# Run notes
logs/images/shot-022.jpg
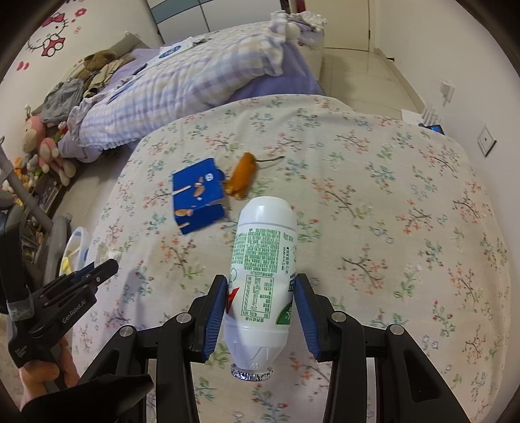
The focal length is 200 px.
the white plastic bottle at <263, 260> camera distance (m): 0.11
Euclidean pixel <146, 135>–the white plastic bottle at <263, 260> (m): 0.67
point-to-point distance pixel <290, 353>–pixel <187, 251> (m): 0.17
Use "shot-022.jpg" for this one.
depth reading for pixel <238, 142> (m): 0.31
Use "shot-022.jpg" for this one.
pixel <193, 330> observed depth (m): 0.07
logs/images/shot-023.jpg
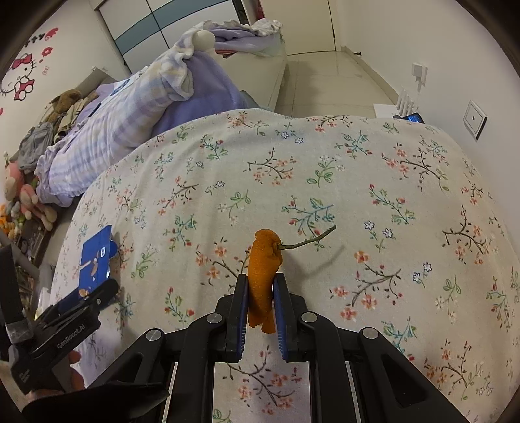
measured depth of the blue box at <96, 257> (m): 0.18
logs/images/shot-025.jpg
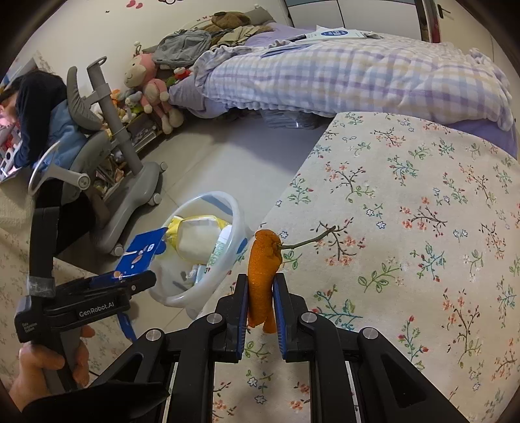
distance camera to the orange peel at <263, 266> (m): 0.11
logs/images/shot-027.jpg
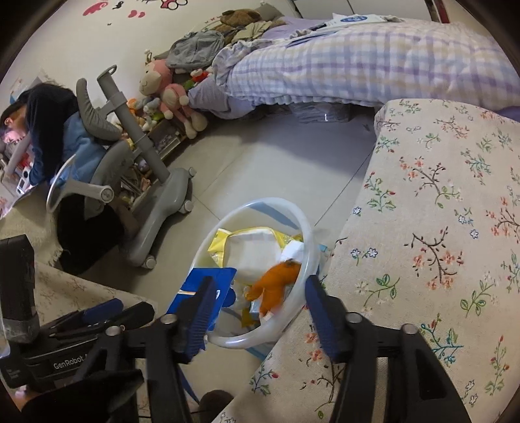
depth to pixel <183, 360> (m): 0.06
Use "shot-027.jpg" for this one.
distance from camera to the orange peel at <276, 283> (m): 0.19
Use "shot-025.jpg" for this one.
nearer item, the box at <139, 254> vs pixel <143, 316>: box at <139, 254>
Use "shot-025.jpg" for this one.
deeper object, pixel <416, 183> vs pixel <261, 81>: pixel <261, 81>
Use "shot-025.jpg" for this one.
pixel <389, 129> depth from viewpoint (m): 0.25
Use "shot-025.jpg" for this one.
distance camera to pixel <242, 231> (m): 0.23
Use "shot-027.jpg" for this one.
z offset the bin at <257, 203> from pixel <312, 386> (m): 0.15
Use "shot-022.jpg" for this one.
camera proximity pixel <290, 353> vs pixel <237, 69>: pixel <290, 353>
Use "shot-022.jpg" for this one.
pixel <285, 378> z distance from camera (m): 0.15
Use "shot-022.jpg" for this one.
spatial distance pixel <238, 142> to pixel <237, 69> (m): 0.17
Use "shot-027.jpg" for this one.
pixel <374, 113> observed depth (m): 0.69
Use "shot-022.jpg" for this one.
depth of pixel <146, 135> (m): 0.54
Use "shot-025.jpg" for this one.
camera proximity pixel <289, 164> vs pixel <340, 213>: pixel <340, 213>
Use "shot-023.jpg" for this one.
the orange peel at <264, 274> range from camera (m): 0.10
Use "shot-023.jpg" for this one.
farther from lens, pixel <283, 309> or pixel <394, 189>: pixel <394, 189>
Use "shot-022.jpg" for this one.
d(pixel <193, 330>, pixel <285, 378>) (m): 0.14
